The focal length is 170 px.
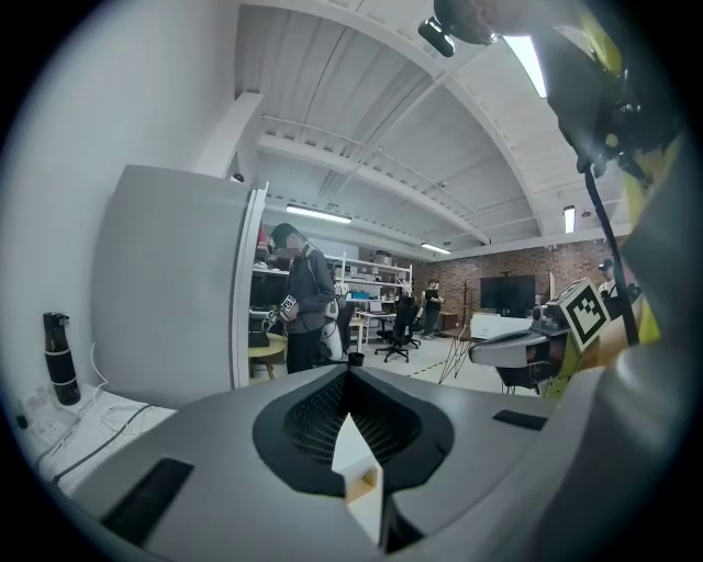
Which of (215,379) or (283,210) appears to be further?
(283,210)

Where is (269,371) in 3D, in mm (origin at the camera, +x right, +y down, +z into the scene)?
(-656, 722, 1157)

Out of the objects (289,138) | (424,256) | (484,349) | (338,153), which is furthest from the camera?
(424,256)

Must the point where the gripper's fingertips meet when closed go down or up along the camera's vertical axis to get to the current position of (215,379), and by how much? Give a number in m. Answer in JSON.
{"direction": "down", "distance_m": 0.249}

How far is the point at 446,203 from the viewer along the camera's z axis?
8.602 ft

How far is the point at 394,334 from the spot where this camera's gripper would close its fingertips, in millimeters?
2707

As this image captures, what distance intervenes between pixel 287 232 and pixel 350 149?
1480 mm

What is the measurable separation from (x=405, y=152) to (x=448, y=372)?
3035mm

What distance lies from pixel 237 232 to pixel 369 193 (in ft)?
8.802

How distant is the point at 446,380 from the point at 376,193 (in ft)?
10.303

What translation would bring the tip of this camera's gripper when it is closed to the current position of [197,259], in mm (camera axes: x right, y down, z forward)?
(-456, -118, 267)

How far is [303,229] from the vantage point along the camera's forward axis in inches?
135.87

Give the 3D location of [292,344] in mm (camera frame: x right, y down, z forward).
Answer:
(-428, 456, 1129)

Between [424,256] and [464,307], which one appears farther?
[424,256]

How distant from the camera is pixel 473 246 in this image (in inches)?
166.61

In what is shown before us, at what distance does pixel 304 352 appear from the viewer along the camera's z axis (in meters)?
1.124

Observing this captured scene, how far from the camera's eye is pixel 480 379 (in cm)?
189.5

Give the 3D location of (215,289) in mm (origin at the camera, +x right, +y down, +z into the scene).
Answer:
(-398, 22, 408)

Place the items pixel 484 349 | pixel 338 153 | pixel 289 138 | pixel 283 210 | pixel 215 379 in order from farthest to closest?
pixel 283 210 > pixel 338 153 > pixel 289 138 > pixel 215 379 > pixel 484 349

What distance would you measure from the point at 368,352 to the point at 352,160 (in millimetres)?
3069

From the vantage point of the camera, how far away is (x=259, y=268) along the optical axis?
8.897 ft

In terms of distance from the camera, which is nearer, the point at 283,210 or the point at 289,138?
the point at 289,138

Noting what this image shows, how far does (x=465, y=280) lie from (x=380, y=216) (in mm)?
3015

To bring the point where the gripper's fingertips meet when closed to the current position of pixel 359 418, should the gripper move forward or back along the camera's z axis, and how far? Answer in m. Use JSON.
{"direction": "back", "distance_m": 0.027}

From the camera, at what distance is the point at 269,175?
2.206 m

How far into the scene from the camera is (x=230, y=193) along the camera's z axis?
0.426 metres

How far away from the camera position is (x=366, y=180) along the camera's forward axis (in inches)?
80.18
